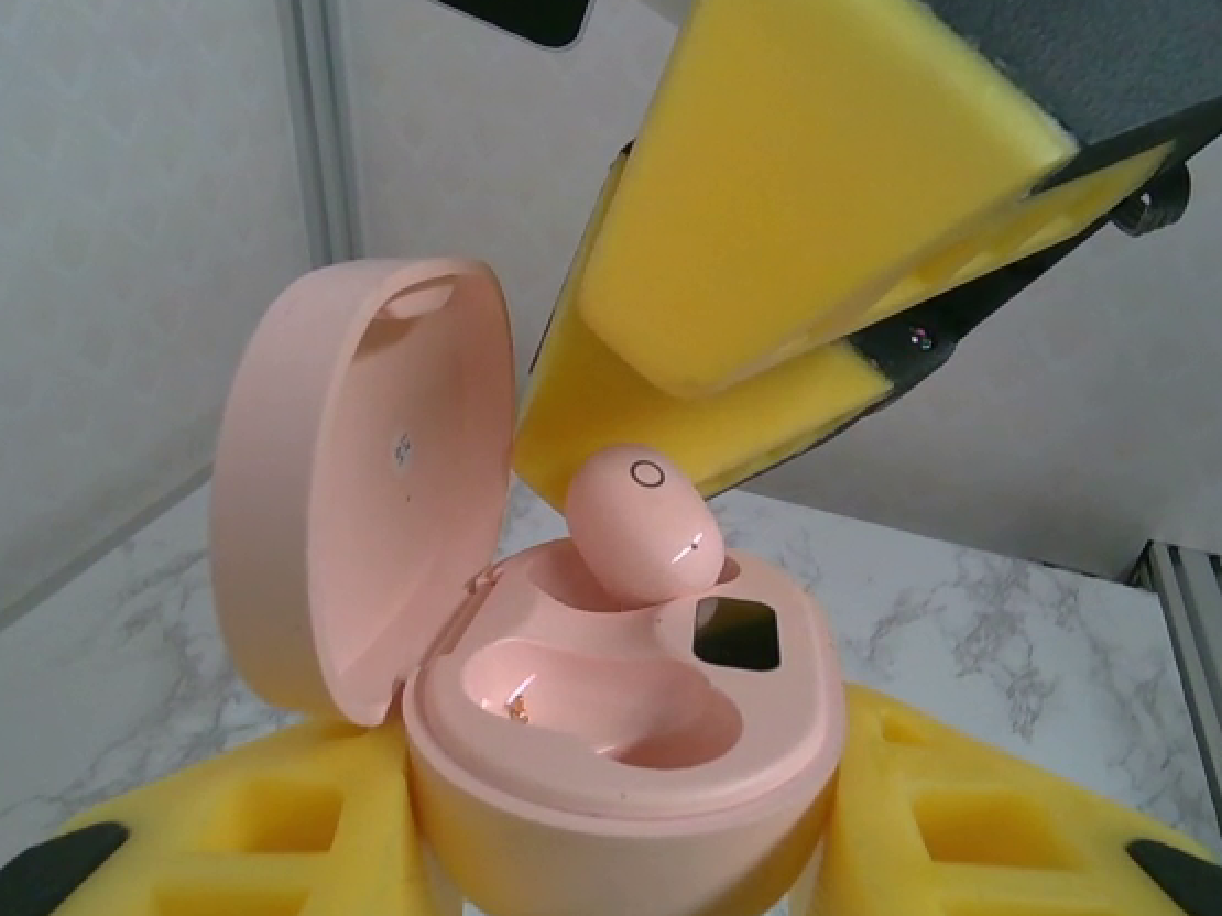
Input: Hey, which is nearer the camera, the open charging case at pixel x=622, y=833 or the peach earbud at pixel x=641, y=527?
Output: The open charging case is closer.
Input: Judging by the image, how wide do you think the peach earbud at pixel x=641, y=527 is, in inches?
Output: 0.6 inches or so.
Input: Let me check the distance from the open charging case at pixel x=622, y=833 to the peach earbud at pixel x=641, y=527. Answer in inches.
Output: Roughly 1.5 inches.
